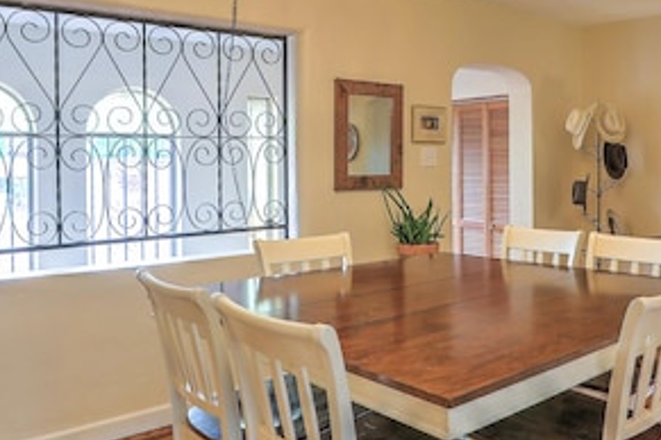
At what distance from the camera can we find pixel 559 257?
2.81 meters

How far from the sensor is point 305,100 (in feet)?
12.3

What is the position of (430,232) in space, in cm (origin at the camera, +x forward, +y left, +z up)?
(414, -65, -7)

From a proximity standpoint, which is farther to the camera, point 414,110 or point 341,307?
point 414,110

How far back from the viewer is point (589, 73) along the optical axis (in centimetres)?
518

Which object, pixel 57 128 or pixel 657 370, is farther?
pixel 57 128

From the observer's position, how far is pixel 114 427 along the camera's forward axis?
338 cm

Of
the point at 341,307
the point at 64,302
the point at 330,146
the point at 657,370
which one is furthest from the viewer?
the point at 330,146

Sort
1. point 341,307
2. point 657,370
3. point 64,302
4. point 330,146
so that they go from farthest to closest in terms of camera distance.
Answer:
point 330,146
point 64,302
point 341,307
point 657,370

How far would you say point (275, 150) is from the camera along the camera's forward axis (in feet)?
12.9

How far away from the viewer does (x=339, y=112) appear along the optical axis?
388cm

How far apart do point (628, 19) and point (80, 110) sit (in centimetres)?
398

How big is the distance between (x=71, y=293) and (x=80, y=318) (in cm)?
12

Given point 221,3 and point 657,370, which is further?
point 221,3

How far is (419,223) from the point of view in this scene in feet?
13.5

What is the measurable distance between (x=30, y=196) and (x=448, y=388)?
8.58 feet

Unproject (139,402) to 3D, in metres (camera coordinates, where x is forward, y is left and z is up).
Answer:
(3.46, 0.88, -0.86)

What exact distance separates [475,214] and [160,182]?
2.96 m

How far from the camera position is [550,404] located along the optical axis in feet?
6.21

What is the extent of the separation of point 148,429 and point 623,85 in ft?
13.5

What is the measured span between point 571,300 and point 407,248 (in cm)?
208

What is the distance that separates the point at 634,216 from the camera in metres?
5.00

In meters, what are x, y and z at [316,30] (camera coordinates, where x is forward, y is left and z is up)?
(3.77, 0.06, 1.10)
